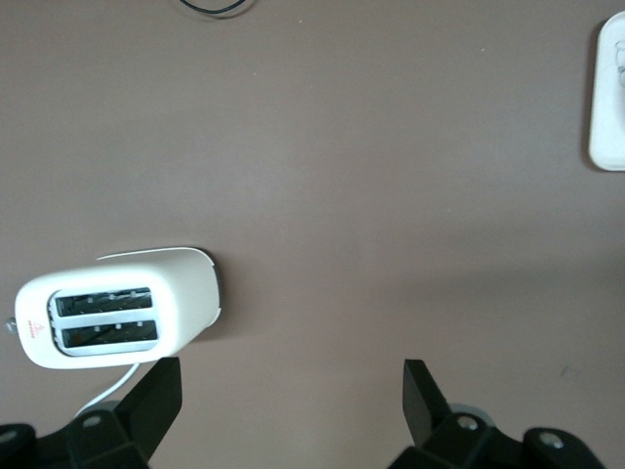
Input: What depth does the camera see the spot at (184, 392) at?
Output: 65 centimeters
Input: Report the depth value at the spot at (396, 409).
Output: 62 centimeters
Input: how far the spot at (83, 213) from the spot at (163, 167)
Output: 16 centimeters
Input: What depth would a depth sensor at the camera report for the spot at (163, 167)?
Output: 61 centimeters
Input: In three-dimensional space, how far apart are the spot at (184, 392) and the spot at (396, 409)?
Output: 36 centimeters
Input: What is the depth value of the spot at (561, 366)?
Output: 59 centimeters
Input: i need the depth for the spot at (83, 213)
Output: 63 centimeters
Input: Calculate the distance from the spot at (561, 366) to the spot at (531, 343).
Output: 6 centimeters
